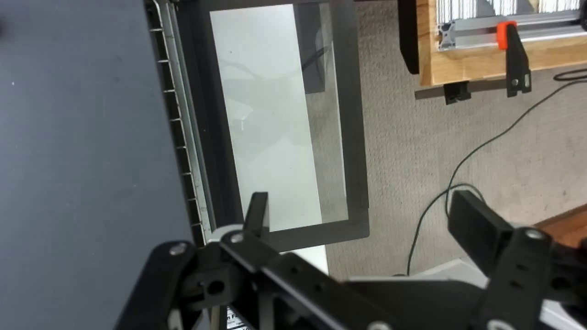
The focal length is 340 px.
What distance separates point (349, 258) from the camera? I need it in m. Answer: The depth is 1.411 metres.
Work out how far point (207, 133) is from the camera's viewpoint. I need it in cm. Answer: Estimated at 35.4 centimetres.
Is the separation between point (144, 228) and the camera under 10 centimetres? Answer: no
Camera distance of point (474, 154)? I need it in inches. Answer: About 59.5 inches from the camera.
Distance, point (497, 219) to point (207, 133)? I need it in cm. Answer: Close to 28.8 centimetres.
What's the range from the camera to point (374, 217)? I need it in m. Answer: Depth: 1.406 metres.
